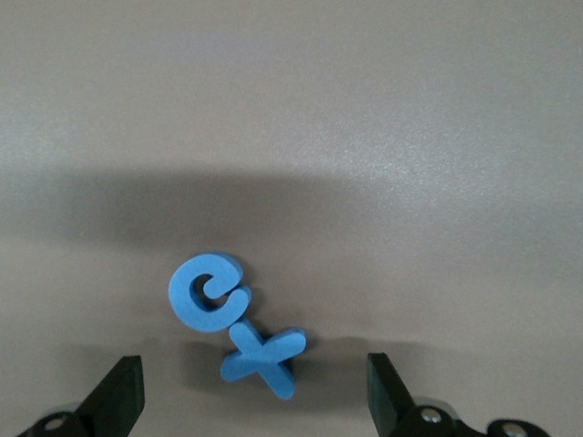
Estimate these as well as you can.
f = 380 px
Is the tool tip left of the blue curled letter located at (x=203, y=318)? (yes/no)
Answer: No.
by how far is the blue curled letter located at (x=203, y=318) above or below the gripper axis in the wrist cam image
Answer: Seen from the wrist camera, the blue curled letter located at (x=203, y=318) sits off the gripper axis vertically, at 22 mm up.
